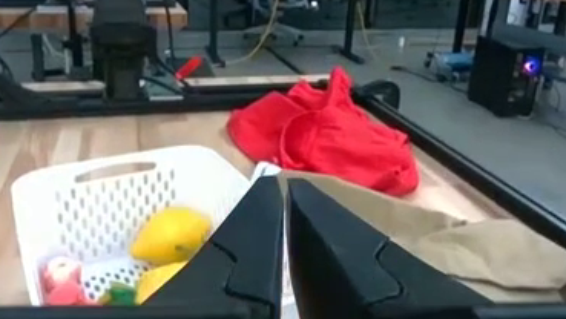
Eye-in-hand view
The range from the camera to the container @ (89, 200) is 38.0 centimetres.
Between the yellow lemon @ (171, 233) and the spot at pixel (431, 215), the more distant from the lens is the spot at pixel (431, 215).
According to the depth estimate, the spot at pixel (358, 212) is 46.2 centimetres from the camera.
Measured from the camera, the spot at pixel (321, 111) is 61.9 centimetres away.
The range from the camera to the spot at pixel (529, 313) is 3.9 centimetres.
